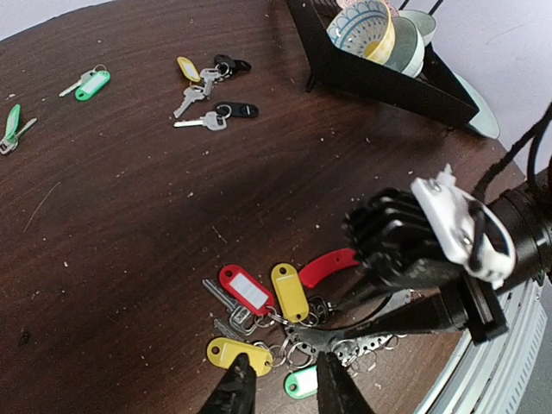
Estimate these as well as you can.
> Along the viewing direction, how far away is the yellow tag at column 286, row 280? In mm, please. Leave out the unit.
229
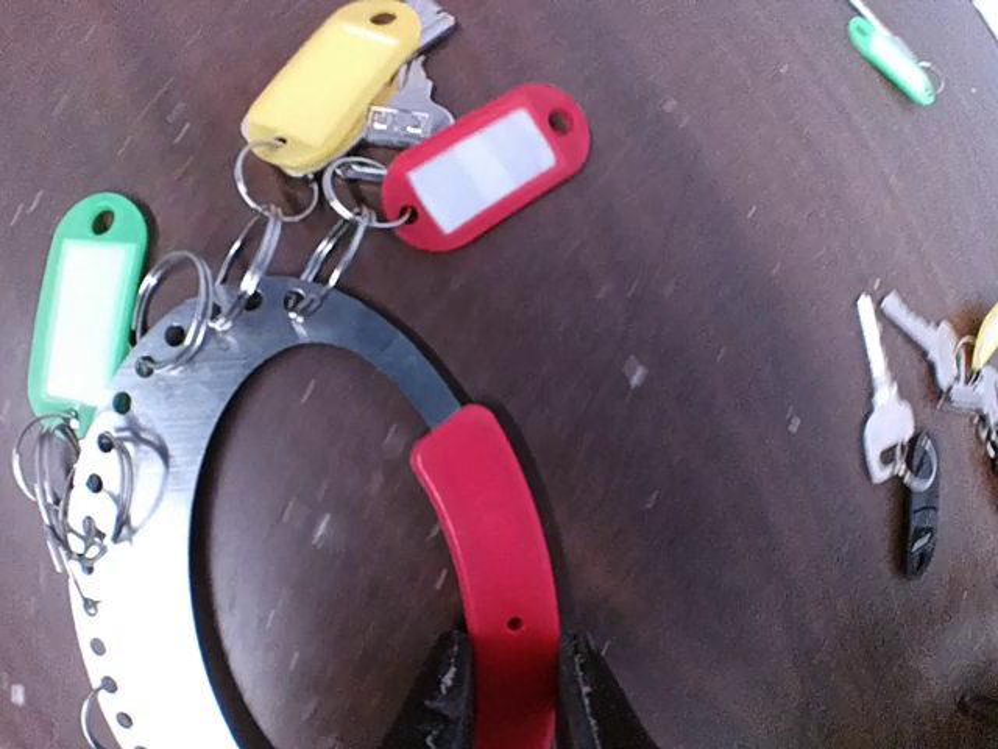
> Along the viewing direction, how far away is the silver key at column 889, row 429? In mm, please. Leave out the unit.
124
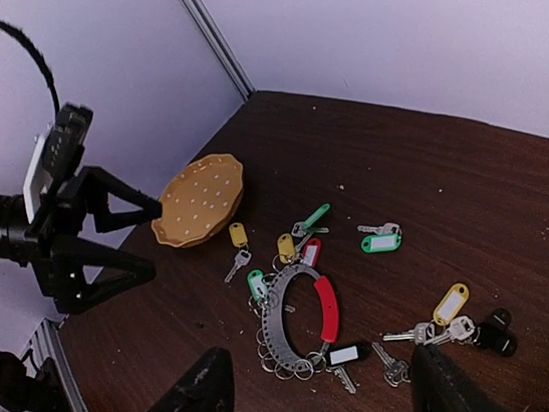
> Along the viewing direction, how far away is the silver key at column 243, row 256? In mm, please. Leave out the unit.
462
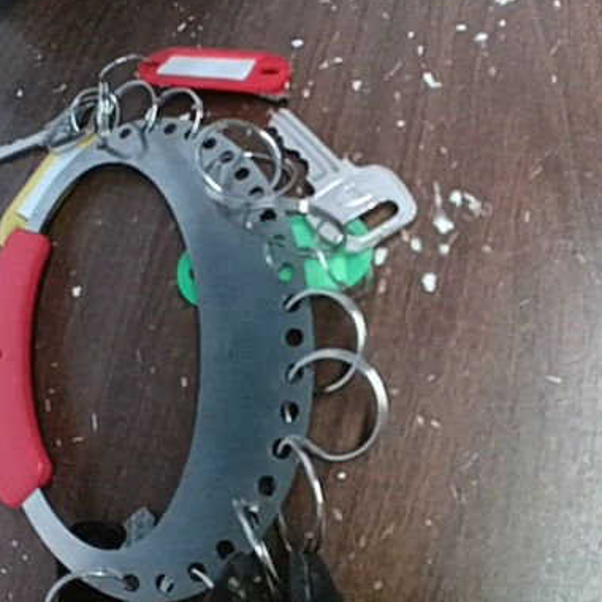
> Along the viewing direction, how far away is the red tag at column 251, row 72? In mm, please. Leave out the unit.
148
